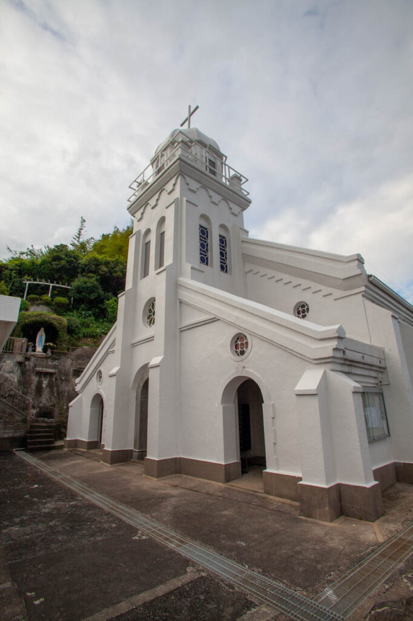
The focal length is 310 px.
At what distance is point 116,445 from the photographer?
1203 cm

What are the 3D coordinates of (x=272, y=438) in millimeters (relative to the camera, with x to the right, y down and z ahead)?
(1570, 3046, 7297)

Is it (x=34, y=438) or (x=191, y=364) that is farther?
(x=34, y=438)

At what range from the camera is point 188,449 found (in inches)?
383

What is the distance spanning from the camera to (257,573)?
3945 millimetres

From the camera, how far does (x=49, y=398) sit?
19688mm

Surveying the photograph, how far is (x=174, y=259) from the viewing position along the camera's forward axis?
12414 mm

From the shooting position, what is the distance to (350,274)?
10312 mm

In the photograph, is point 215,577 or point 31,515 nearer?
point 215,577

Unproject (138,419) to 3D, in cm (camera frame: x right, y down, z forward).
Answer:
(-278, 450, 1256)

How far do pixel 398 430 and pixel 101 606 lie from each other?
8.19 meters

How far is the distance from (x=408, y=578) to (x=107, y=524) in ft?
16.0

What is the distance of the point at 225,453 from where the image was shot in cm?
866

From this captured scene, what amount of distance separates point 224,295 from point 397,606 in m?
7.41

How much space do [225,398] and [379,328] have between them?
5.13 meters

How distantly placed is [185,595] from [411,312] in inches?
551

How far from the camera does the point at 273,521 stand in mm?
5691

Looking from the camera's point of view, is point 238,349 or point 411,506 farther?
point 238,349

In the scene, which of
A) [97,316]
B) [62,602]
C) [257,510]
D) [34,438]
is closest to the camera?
[62,602]

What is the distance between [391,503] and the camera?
663 cm

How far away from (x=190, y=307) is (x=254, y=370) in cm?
386

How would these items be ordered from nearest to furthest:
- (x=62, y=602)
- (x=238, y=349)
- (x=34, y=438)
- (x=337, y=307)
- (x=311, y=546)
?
1. (x=62, y=602)
2. (x=311, y=546)
3. (x=238, y=349)
4. (x=337, y=307)
5. (x=34, y=438)

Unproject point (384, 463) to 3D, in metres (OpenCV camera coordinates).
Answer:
(4.60, 3.94, 7.91)
